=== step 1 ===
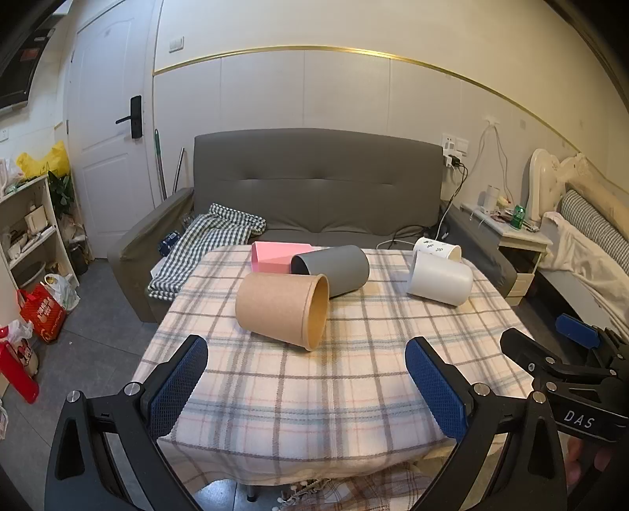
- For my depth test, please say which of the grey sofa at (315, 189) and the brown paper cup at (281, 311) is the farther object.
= grey sofa
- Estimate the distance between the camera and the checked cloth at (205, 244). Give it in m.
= 0.816
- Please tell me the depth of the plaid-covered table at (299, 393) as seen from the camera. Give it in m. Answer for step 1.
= 0.226
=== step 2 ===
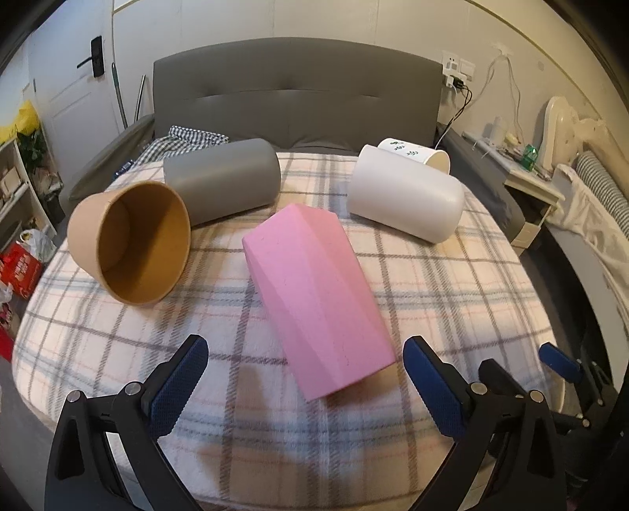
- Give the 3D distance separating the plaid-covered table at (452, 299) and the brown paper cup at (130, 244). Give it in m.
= 0.300
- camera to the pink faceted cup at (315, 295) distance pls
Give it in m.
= 0.109
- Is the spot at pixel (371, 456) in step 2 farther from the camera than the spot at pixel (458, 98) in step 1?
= no
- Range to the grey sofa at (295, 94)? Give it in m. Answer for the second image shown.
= 0.703
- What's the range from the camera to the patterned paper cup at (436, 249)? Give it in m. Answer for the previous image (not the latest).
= 0.398
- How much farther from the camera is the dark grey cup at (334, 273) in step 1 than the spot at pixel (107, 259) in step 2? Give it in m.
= 0.153
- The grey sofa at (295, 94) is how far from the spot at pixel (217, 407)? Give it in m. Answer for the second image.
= 0.915
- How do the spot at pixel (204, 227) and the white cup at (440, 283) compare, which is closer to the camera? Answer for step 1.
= white cup at (440, 283)
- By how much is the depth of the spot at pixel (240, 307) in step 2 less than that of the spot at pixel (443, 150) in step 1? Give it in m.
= 0.780
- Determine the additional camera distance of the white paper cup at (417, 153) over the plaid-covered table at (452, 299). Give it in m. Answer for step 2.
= 0.054
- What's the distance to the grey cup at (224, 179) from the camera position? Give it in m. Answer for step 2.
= 0.187
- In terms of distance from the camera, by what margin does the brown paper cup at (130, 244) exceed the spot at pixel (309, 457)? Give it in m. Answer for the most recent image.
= 0.089
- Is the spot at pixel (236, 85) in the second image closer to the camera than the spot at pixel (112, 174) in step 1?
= yes
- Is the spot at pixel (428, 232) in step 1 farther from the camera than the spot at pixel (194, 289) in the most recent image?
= yes
